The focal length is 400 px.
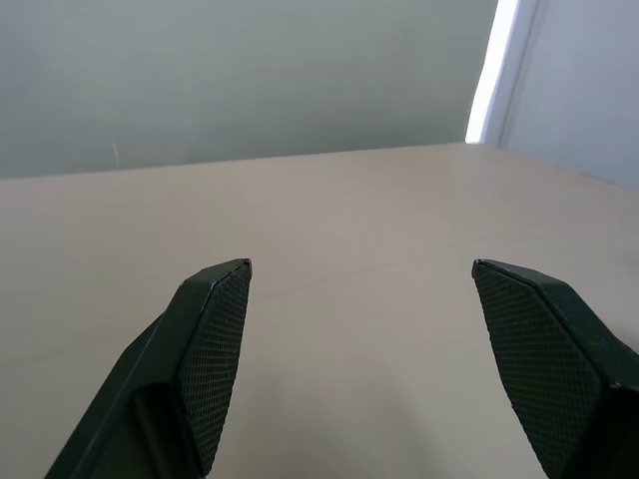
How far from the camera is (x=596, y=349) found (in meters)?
0.061

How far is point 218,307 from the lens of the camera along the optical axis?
0.247ft

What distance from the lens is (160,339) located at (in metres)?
0.063

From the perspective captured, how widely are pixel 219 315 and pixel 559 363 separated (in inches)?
2.41

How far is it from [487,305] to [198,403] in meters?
0.070

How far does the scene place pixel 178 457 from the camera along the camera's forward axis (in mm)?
64

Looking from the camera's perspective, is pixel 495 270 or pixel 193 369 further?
pixel 495 270

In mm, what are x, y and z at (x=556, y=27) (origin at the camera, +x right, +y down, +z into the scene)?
(559, -507, 913)

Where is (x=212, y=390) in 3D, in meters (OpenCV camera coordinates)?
(-0.019, 0.027, 0.071)

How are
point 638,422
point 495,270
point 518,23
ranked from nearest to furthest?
point 638,422
point 495,270
point 518,23

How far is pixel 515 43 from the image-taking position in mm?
984

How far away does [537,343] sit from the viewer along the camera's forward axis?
0.238 feet

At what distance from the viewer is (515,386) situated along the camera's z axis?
8.1 cm

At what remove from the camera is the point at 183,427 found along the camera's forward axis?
0.203 feet

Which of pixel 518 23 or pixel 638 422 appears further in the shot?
pixel 518 23

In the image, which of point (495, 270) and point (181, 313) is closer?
point (181, 313)

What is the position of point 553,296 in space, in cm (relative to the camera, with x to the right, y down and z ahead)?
(4.3, 1.0, 7.2)

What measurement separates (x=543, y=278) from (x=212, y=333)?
65 millimetres

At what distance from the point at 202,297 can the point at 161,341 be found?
1.2 cm

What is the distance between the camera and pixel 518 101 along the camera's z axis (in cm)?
104.0

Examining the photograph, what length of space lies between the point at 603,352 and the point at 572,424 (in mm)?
13

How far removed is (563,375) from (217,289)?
0.063m

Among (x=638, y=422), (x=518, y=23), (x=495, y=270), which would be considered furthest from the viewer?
(x=518, y=23)
